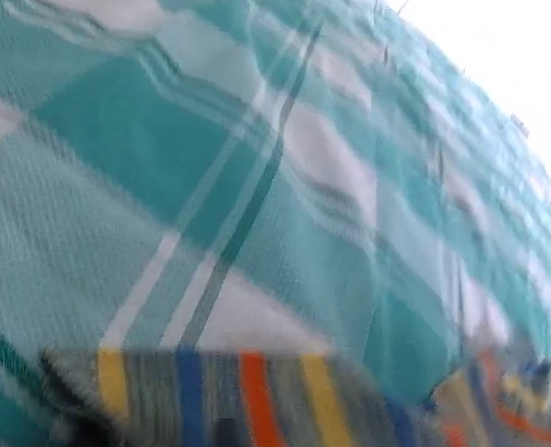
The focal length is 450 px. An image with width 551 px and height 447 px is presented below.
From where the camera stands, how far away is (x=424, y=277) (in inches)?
10.00

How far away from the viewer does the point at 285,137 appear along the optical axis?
23.5 cm

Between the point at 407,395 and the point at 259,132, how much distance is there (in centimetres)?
13.8

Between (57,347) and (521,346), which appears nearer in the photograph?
(57,347)

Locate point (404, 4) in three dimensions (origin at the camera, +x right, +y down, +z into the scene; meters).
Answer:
(0.597, -0.935, 1.734)

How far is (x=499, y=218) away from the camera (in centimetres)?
47.6

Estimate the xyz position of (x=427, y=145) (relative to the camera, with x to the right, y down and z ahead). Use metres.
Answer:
(0.153, -0.082, 0.435)

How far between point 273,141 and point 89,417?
16.2 centimetres

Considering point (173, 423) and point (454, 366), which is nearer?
point (173, 423)

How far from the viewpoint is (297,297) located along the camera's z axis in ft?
0.548

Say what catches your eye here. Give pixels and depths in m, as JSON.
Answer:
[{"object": "small striped garment", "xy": [276, 417], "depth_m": 0.125}]

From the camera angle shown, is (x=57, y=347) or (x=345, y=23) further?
(x=345, y=23)

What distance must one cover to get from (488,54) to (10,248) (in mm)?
2112

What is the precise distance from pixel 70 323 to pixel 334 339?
0.100 meters

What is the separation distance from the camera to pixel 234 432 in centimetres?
9.9

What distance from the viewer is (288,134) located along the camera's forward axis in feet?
0.784

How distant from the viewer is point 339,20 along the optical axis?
59.3 centimetres

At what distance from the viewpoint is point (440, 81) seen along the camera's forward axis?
0.869m
